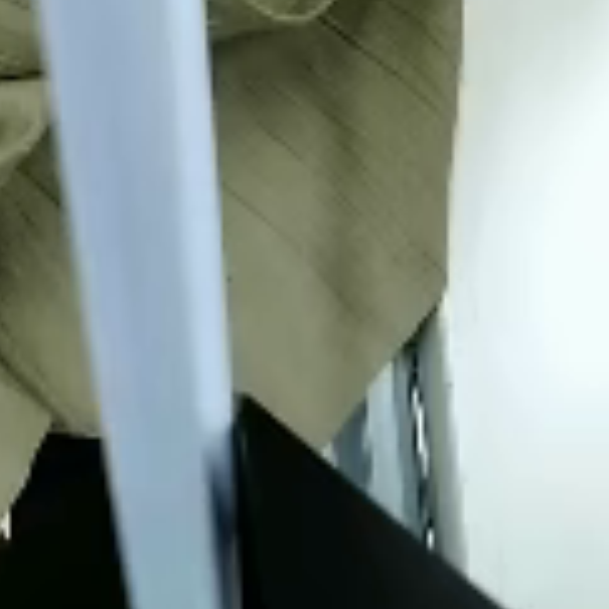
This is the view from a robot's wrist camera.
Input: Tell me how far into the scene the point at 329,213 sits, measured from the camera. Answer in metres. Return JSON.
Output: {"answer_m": 0.281}
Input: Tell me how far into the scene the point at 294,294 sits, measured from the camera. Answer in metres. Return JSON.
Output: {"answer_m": 0.278}
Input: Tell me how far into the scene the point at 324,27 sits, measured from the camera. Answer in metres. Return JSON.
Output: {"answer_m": 0.276}
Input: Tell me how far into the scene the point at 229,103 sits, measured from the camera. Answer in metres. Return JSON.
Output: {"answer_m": 0.270}
